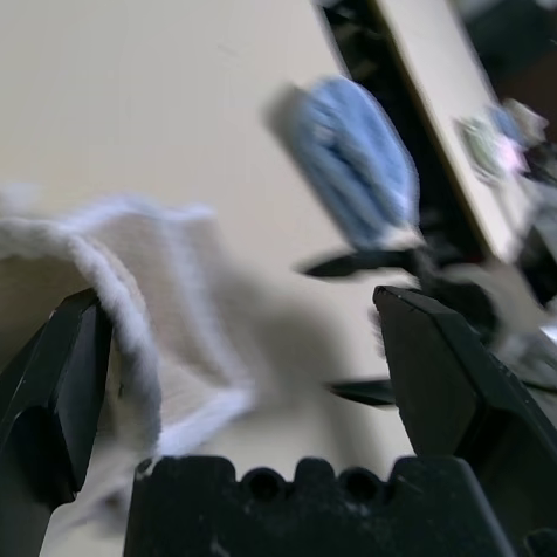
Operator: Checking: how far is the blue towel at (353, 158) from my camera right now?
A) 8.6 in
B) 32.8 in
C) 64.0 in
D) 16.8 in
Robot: D
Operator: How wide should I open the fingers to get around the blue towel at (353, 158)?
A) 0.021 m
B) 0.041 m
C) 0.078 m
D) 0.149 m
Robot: D
